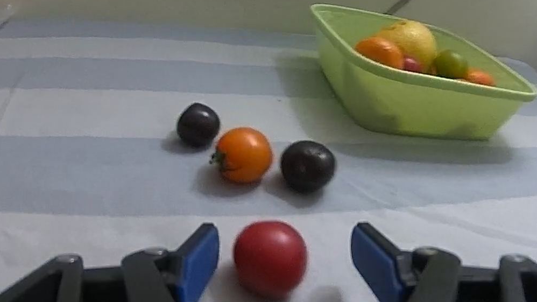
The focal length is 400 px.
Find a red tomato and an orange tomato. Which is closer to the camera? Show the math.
Red tomato: pixel (270, 265), depth ≈ 14.2 cm
Orange tomato: pixel (244, 154), depth ≈ 19.8 cm
Comparison: 14.2 < 19.8
Closer: red tomato
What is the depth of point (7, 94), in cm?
23.0
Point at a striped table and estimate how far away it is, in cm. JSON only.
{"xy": [13, 199], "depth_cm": 15.9}
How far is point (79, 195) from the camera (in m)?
0.174
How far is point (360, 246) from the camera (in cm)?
13.9
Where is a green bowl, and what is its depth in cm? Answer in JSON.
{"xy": [421, 108], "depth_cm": 26.4}
